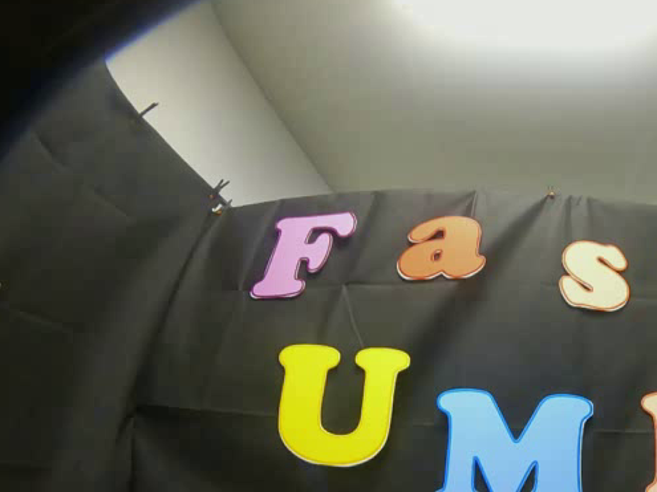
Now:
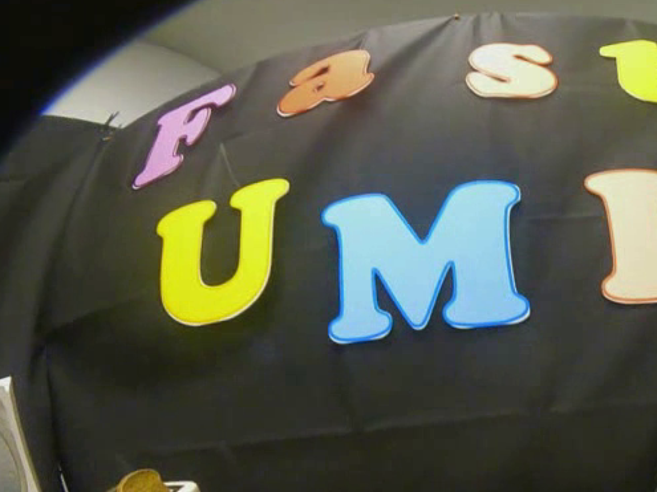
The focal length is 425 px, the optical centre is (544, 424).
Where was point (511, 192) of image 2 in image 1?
[587, 408]
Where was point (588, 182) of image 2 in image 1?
[644, 401]
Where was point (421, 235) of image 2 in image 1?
[515, 435]
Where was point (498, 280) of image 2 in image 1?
[569, 481]
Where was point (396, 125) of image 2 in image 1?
[501, 319]
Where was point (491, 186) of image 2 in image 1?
[572, 400]
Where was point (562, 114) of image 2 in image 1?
[630, 327]
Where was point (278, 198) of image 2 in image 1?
[400, 370]
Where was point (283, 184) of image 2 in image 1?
[405, 358]
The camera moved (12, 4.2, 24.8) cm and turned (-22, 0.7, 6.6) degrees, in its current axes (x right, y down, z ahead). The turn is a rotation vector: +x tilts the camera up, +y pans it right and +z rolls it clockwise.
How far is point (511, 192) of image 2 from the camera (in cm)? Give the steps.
Match in image 1: (587, 408)
Lens distortion: too large to triangulate
Depth by eye ~ 64.4 cm
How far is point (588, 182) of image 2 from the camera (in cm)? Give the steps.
Match in image 1: (644, 401)
Lens distortion: too large to triangulate
Depth by eye ~ 64.8 cm
